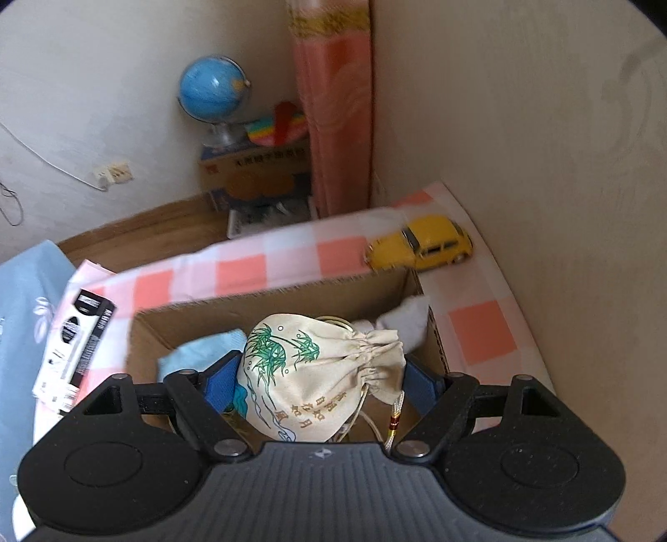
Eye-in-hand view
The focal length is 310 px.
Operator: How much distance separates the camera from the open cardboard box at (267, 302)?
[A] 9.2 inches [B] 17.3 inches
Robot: A
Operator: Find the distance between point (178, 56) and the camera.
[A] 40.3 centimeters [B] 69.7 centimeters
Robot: B
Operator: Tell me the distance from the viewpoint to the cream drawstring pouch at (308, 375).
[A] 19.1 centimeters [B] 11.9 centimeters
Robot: B
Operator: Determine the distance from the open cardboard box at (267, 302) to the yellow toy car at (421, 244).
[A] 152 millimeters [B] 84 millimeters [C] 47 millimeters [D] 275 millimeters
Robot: A
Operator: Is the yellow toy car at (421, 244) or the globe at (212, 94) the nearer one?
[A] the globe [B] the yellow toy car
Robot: B
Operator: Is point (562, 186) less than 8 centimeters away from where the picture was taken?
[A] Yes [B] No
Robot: B
